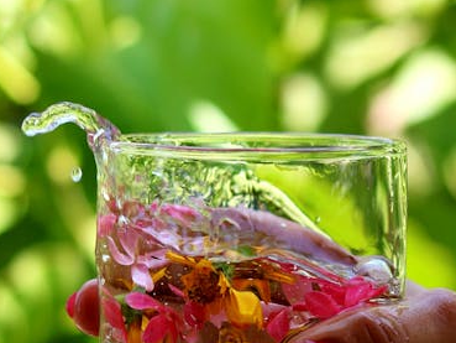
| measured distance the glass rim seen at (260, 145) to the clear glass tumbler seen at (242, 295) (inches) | 3.6 |
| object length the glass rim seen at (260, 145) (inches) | 3.2 |
